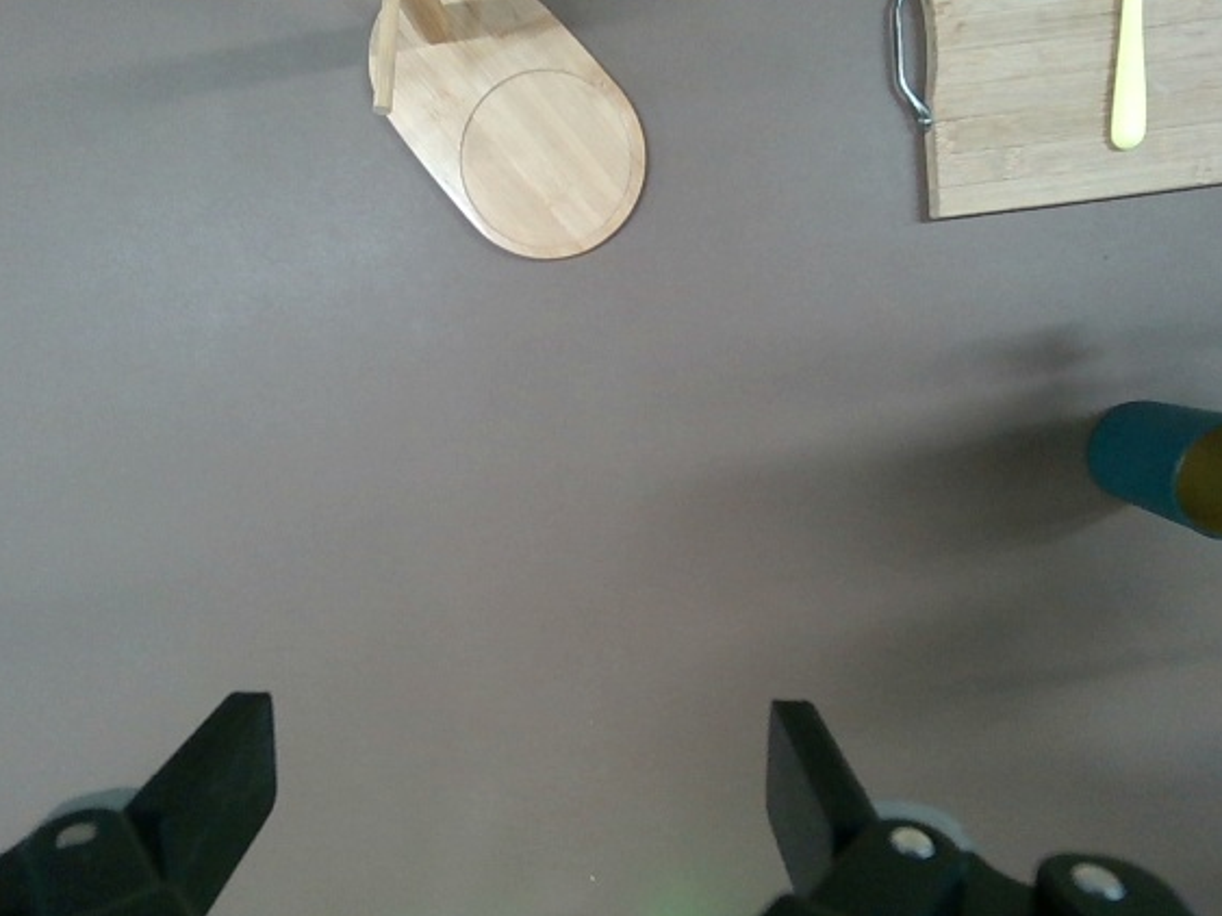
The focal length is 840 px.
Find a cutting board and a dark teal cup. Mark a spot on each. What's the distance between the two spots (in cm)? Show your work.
Cutting board: at (1019, 37), depth ≈ 56.6 cm
Dark teal cup: at (1188, 463), depth ≈ 55.2 cm
Offset in the image plane ≈ 30.7 cm
Depth offset = 56.6 - 55.2 = 1.4 cm
Straight-line distance = √(offset in the image plane² + depth offset²) = √(30.7² + 1.4²) = 30.7 cm
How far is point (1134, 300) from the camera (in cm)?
61.2
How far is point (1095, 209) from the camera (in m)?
0.60
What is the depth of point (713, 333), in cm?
61.3
